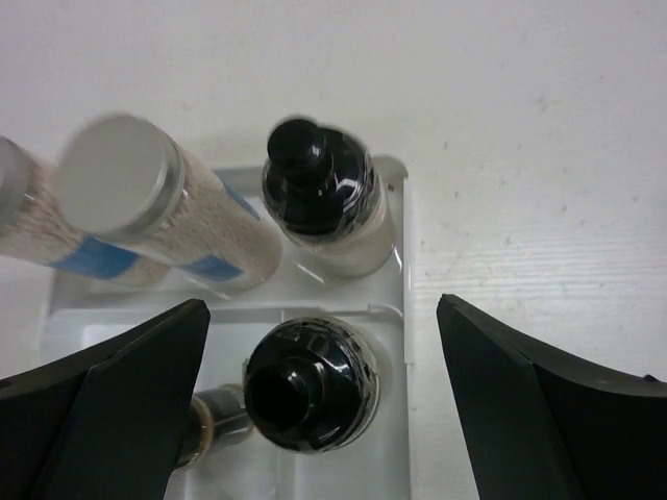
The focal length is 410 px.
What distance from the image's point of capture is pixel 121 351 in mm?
94

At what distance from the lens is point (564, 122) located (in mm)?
296

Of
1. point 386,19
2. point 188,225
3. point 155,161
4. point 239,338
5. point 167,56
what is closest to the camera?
point 155,161

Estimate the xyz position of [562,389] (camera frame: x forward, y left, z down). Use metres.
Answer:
(0.067, -0.038, 0.023)

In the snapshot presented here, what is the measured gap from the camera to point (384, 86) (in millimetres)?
334

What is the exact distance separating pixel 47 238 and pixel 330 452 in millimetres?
216

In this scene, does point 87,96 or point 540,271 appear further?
point 87,96

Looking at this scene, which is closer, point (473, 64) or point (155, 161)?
point (155, 161)

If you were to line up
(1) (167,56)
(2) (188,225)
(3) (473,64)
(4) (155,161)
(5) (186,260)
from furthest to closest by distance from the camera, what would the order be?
(1) (167,56), (3) (473,64), (5) (186,260), (2) (188,225), (4) (155,161)

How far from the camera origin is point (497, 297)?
276 mm

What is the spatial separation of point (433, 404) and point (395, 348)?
4.3 cm

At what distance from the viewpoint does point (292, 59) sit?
14.15 inches

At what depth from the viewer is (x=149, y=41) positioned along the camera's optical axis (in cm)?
40.1

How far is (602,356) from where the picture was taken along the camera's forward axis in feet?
0.834

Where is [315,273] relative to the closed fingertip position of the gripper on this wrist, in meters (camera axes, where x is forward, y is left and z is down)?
(0.155, 0.010, -0.005)

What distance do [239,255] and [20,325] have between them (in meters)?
0.240

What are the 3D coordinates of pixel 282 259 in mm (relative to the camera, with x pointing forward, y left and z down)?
(313, 40, 5)

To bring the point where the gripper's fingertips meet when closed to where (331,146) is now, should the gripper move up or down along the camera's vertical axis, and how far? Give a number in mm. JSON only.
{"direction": "up", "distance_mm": 70}

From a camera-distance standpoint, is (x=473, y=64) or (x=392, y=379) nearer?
(x=392, y=379)

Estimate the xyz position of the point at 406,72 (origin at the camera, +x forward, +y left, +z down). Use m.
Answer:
(0.333, -0.059, -0.148)

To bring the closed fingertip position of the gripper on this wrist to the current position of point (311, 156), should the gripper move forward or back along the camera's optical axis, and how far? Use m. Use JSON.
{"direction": "forward", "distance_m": 0.021}

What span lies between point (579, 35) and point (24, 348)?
1.690 ft

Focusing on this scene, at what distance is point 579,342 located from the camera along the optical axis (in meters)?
0.259

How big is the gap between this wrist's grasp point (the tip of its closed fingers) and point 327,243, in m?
0.069

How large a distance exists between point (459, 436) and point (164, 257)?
0.209 metres

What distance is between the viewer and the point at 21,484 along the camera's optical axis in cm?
6.5

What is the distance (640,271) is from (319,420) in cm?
23.3
